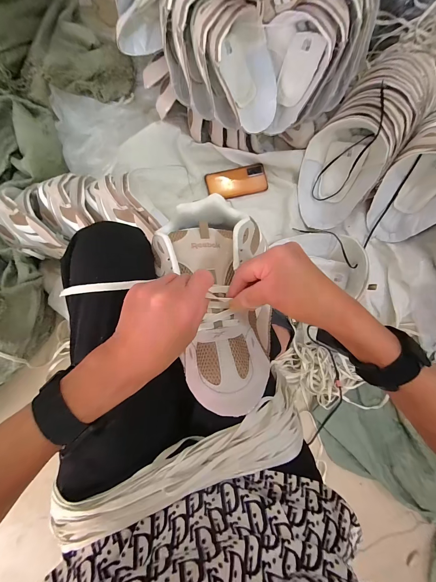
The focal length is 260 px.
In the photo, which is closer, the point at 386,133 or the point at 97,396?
the point at 97,396

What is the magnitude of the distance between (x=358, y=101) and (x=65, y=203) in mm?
687

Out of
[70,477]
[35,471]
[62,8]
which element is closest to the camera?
[35,471]

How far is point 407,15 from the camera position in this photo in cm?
66.6

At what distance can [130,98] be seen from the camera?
2.313ft

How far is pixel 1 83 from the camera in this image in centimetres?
57.8

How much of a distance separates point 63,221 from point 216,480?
528mm

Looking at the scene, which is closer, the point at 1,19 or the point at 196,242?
the point at 196,242

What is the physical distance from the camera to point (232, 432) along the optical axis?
0.991 feet

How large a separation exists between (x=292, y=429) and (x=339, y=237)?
50.3 cm

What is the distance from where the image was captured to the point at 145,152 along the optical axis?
69.9cm

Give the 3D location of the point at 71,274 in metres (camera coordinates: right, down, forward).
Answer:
(-0.176, -0.019, 0.311)

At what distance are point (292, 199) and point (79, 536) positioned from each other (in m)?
0.748

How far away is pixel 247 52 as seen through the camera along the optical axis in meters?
0.565

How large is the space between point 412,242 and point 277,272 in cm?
65.6

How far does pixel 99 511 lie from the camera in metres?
0.280

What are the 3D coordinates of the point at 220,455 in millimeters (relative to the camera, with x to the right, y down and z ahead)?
(3, 188, 295)

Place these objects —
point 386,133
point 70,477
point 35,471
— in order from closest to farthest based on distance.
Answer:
point 35,471 < point 70,477 < point 386,133

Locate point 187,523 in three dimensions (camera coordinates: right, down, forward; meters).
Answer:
(-0.032, 0.239, 0.267)

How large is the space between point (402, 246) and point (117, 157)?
2.581 feet

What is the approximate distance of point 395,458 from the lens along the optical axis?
2.242ft

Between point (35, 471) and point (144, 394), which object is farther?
point (144, 394)

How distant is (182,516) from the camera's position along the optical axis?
27.5 centimetres
